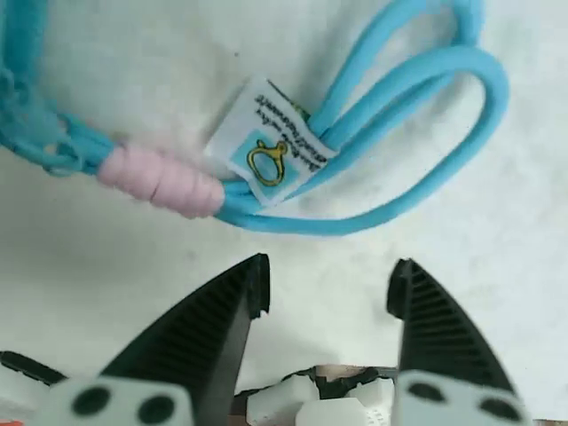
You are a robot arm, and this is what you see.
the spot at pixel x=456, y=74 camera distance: 0.10 meters
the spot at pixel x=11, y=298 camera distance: 0.18 meters
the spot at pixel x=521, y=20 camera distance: 0.09 meters
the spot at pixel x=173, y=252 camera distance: 0.16 meters
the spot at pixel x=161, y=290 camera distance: 0.18 meters
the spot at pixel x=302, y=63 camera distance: 0.10 meters
